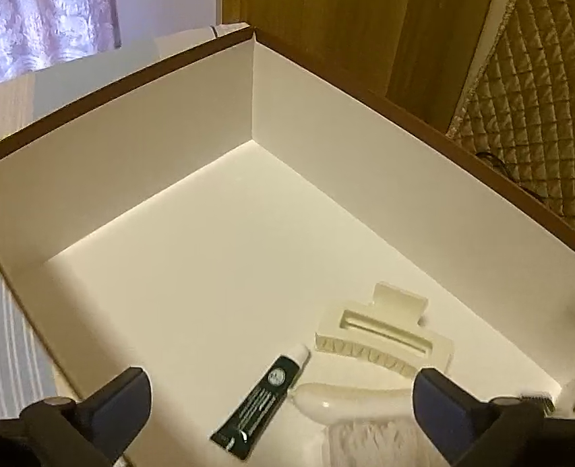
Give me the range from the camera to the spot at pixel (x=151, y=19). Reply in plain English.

Measured from the camera, the spot at pixel (x=151, y=19) is 95.5 centimeters away.

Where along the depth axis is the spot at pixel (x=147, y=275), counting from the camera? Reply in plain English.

Along the camera's viewing axis, the spot at pixel (x=147, y=275) is 35.3 centimeters out.

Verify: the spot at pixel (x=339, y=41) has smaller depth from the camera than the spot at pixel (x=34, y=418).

No

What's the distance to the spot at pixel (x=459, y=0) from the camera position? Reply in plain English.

Looking through the camera, the spot at pixel (x=459, y=0) is about 74.9 centimeters away.

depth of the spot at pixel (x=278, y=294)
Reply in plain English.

The distance between the lens and the spot at pixel (x=278, y=294) is 35.1 centimeters.

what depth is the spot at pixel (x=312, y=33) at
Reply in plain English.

From the viewpoint of this photo, the spot at pixel (x=312, y=33) is 67.4 centimeters away.

